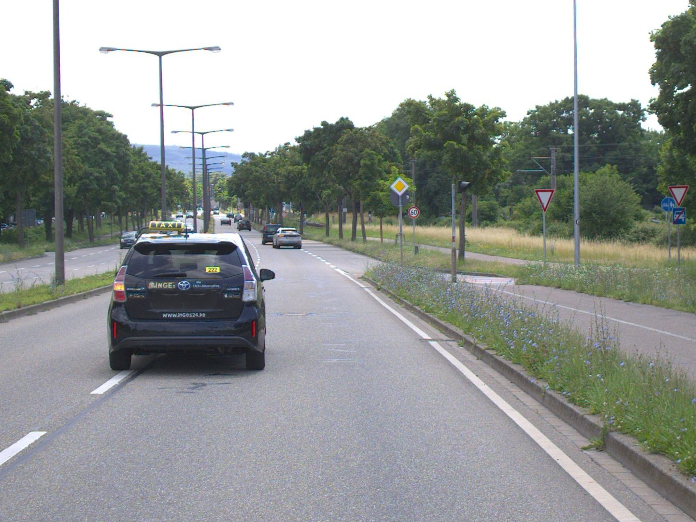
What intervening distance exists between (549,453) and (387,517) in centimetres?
277

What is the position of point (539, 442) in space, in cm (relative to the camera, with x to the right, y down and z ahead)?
(144, 135, 1148)

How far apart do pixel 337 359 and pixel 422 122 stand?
5400 centimetres

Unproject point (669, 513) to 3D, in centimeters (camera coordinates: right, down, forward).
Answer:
(181, 141, 859)

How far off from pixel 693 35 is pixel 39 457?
4149 centimetres

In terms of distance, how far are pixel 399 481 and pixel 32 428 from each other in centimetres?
389

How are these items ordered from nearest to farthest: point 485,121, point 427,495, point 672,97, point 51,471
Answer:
point 427,495
point 51,471
point 672,97
point 485,121

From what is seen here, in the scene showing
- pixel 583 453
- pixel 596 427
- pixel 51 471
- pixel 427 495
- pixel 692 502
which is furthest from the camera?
pixel 596 427

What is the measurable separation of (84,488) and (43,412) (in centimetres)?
395

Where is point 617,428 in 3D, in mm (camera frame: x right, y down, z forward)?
(1947, 1203, 11061)

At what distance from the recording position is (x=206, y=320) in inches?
629

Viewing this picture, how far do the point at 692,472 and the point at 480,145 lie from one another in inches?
2496

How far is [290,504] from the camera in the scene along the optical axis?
345 inches

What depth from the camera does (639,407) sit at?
10.9 meters

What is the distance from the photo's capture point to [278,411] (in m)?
13.4

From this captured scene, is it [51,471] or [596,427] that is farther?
[596,427]

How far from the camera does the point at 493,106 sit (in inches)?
2817

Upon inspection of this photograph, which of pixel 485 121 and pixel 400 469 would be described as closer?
pixel 400 469

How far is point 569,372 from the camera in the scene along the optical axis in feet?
45.8

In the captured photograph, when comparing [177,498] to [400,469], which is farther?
[400,469]

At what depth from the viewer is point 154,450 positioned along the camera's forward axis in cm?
1093

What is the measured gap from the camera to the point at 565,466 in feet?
33.7

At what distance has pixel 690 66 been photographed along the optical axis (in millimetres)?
48754
